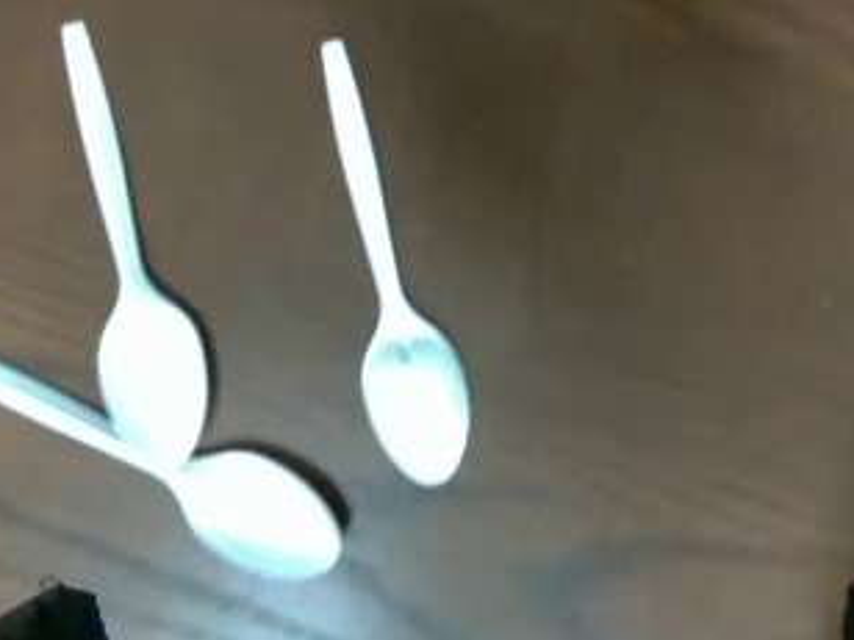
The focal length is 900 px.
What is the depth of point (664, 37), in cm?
34.8
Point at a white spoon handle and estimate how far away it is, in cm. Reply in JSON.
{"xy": [81, 56], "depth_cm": 33.6}
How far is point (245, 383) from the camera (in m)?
0.34
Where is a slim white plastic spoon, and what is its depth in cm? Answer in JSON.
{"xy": [259, 516], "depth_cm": 33.0}
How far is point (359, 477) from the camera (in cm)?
33.8
